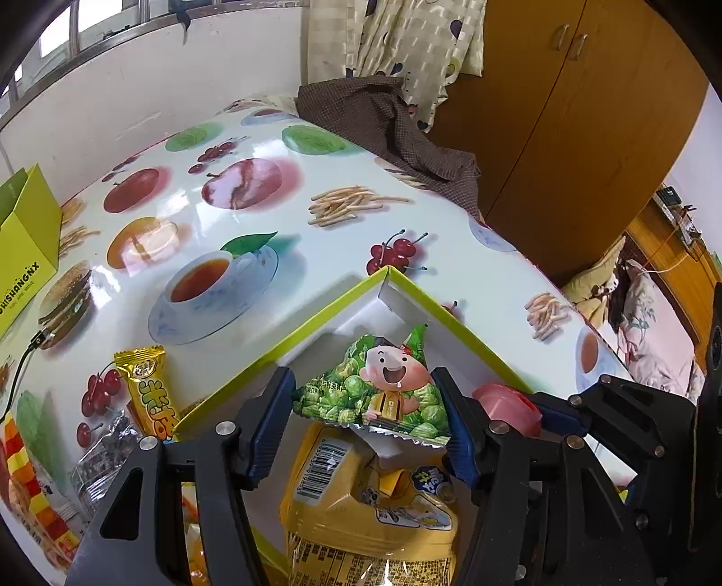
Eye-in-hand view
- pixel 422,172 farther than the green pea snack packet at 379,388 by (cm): 41.4
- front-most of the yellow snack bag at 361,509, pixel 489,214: yellow snack bag at 361,509
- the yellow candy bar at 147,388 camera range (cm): 11.3
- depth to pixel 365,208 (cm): 22.6
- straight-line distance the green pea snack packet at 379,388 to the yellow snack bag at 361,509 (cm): 4.4
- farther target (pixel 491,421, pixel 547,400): pixel 547,400
